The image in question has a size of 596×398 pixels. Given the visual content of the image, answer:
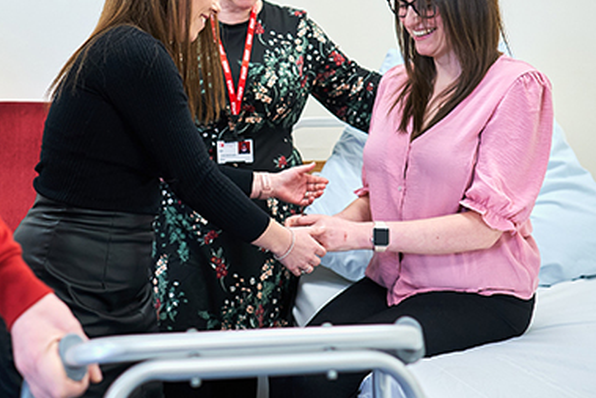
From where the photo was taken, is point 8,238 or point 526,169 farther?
point 526,169

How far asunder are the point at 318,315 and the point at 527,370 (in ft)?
1.47

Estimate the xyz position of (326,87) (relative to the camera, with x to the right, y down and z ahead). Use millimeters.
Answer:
(73, -300, 1935)

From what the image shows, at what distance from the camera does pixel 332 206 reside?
1947 millimetres

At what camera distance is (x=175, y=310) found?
5.49 feet

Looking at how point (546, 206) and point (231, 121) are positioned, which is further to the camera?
point (546, 206)

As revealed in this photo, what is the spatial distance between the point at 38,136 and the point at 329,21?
974mm

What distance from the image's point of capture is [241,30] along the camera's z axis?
1801mm

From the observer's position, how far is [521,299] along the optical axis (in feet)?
5.06

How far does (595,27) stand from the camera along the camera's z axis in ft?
8.04

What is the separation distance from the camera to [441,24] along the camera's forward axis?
1549 mm

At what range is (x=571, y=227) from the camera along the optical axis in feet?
6.65

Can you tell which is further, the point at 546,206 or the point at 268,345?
the point at 546,206

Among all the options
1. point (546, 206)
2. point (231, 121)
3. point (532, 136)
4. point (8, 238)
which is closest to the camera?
point (8, 238)

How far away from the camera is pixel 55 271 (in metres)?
1.14

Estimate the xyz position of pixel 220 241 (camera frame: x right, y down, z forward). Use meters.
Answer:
(-0.18, 0.10, 1.70)

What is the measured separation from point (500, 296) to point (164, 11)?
869 millimetres

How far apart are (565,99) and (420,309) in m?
1.31

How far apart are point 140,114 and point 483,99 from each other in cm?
72

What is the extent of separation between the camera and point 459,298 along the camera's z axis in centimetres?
150

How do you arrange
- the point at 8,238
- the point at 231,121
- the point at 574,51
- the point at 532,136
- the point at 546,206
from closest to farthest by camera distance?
the point at 8,238
the point at 532,136
the point at 231,121
the point at 546,206
the point at 574,51

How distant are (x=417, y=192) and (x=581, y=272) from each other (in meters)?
0.68

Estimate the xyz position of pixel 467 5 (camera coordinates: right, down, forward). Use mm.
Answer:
(346, -400, 1517)
